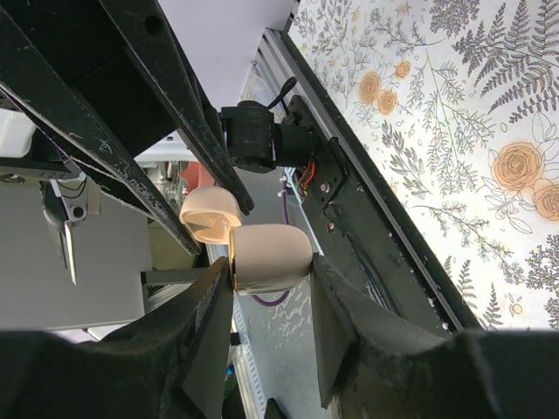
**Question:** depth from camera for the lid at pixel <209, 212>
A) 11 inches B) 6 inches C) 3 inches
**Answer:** B) 6 inches

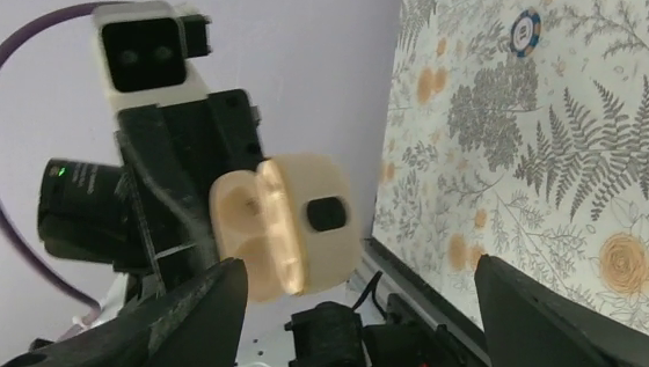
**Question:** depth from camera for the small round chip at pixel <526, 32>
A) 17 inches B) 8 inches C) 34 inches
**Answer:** A) 17 inches

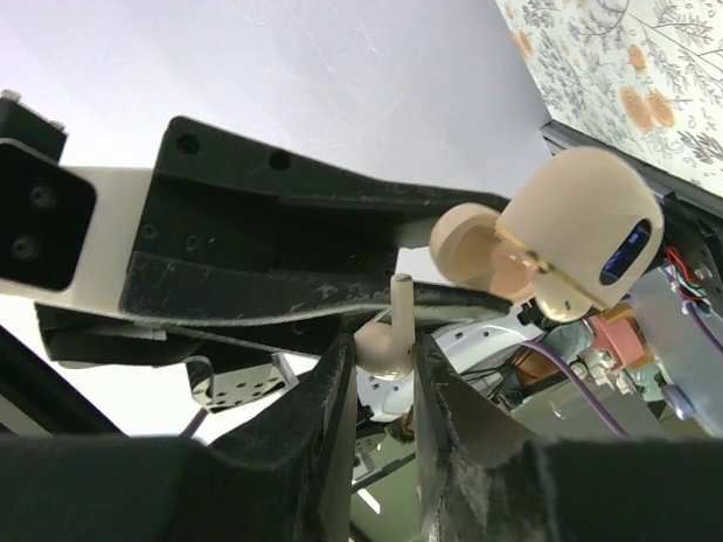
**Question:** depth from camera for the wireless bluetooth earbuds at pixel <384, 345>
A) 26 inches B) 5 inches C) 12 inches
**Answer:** B) 5 inches

